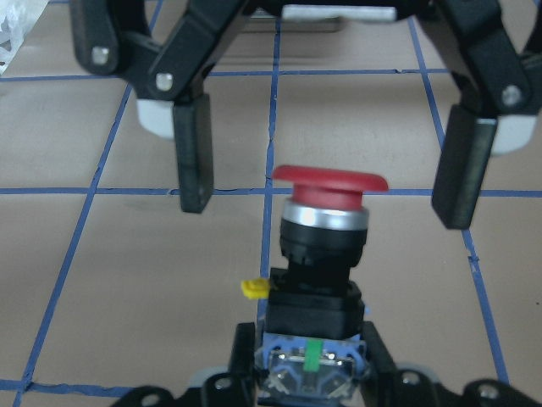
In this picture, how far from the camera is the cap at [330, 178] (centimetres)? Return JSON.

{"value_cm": 11.5}

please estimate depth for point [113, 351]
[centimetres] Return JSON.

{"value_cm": 41.2}

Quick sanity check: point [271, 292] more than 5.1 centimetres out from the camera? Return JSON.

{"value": true}

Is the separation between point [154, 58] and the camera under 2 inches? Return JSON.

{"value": false}

